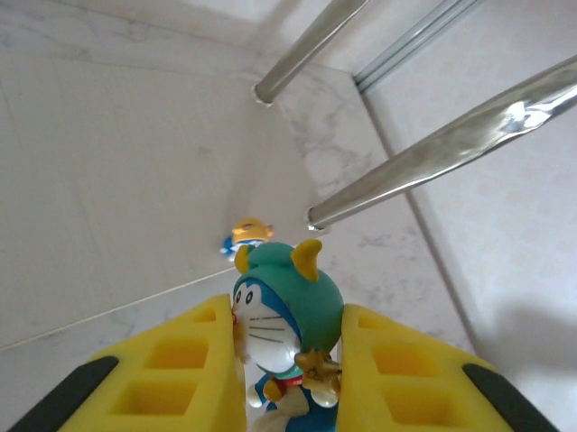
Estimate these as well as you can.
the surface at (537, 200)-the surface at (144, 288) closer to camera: the surface at (144, 288)
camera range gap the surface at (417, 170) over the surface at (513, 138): 4.8 cm
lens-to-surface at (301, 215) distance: 37.9 cm
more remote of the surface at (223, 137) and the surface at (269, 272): the surface at (223, 137)
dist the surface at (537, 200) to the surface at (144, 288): 62.7 cm
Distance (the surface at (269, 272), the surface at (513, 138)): 23.7 cm
